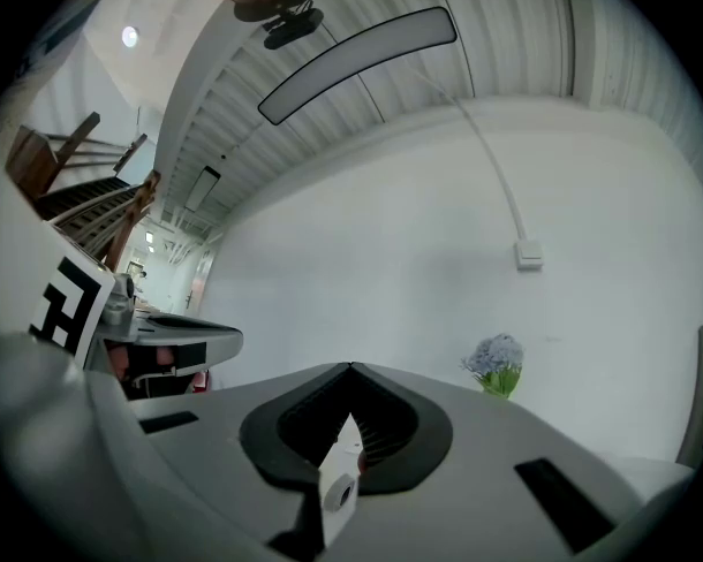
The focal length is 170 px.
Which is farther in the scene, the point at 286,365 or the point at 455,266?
the point at 286,365

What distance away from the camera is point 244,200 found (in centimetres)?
216.0

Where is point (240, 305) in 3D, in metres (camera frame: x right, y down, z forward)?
(-0.869, 0.196, 1.221)

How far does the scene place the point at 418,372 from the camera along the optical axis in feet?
1.645

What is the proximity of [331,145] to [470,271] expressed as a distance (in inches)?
60.81

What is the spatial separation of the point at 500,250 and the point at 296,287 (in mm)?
929

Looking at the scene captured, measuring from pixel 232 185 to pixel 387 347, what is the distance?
268.7 cm

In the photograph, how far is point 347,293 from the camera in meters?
0.741

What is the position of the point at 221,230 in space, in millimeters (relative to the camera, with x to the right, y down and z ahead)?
(-2055, -792, 2328)

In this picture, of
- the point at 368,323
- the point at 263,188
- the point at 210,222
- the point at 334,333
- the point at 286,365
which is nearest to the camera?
the point at 368,323

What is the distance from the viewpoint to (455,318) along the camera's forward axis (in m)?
0.496

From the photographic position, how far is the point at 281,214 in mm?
1318

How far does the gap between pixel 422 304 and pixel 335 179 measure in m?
0.996

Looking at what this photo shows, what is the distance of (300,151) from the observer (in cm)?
141.9

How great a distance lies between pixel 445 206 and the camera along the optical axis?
62.3cm

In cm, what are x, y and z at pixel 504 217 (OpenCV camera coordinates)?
(55.1, -22.9, 48.7)

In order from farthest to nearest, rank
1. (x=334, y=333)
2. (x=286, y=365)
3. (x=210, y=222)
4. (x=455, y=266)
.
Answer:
(x=210, y=222) > (x=286, y=365) > (x=334, y=333) > (x=455, y=266)

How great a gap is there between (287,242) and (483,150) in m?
1.239

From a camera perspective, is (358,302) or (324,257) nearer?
(358,302)

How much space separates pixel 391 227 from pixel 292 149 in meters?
1.444

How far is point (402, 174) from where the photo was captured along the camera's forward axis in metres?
0.791

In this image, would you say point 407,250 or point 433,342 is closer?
point 433,342

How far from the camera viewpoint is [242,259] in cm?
145.5
